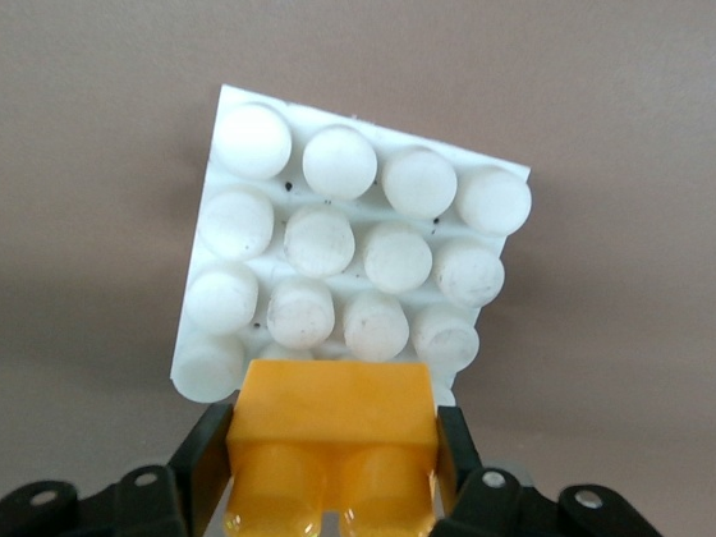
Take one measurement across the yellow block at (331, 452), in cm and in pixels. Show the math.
True size: about 4.6 cm
Endpoints: (331, 361), (331, 510)
Size in pixels = 510 - 361 = 149 px
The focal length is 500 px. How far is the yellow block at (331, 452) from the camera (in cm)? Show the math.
Depth = focal length * true size / size in pixels = 500 * 4.6 / 149 = 15.4 cm
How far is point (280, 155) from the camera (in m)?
0.179
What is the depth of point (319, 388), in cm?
16.0
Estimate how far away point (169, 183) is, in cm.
19.9
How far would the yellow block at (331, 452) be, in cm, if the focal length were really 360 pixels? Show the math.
Depth = focal length * true size / size in pixels = 360 * 4.6 / 149 = 11.1 cm
